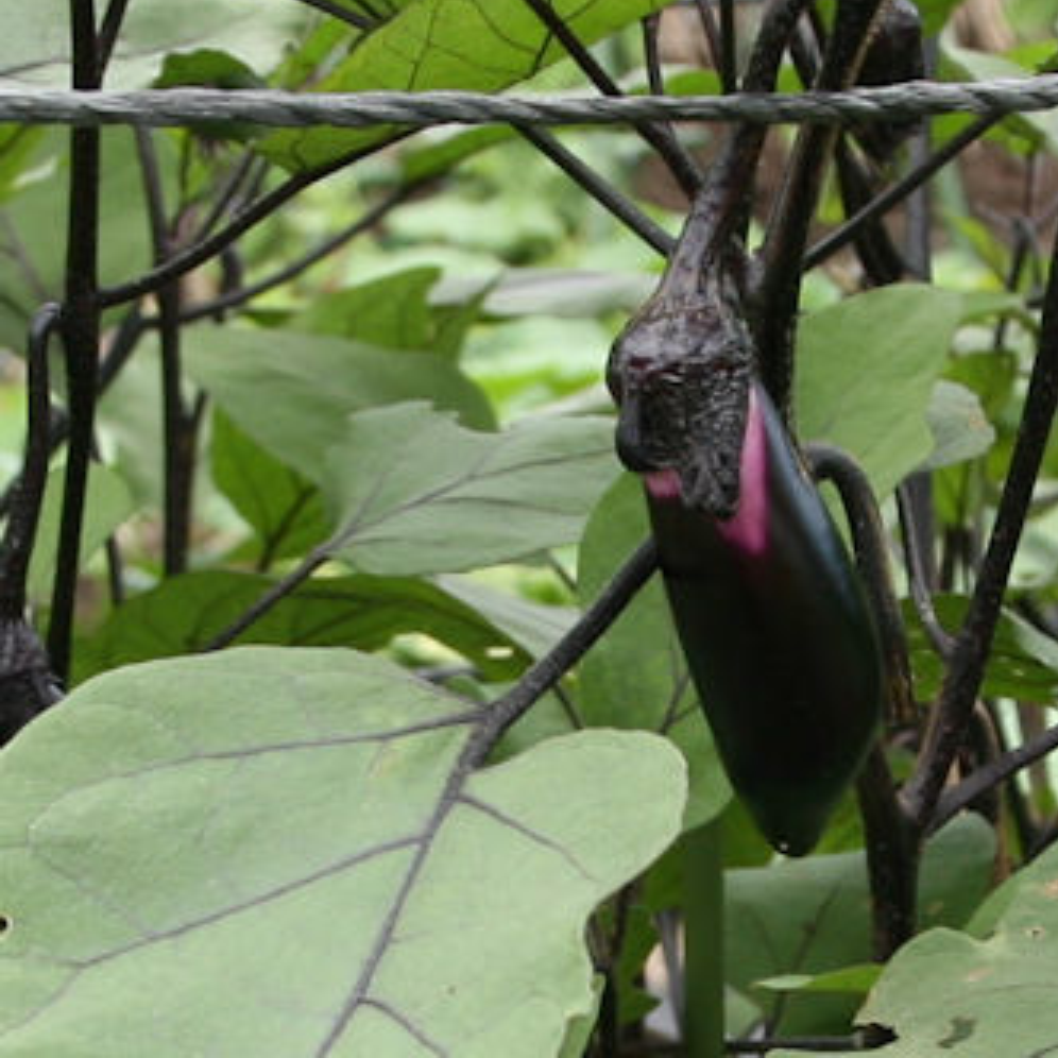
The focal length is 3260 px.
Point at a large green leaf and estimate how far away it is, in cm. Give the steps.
Position in the image: (285, 623)
Opposite edges: (81, 642), (492, 623)
Span in pixels = √((492 - 81)² + (642 - 623)²) = 411 px
True span ≈ 12.8 cm
Distance = focal length · true span / span in pixels = 3260 · 12.8 / 411 = 101.5 cm
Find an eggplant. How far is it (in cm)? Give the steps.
Position in the image: (772, 632)
Opposite edges: (753, 387), (811, 849)
Span in pixels = √((811 - 753)² + (849 - 387)²) = 466 px
True span ≈ 10.3 cm
Distance = focal length · true span / span in pixels = 3260 · 10.3 / 466 = 72.1 cm
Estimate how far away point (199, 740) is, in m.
0.730
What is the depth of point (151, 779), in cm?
72.0
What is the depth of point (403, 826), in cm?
71.7
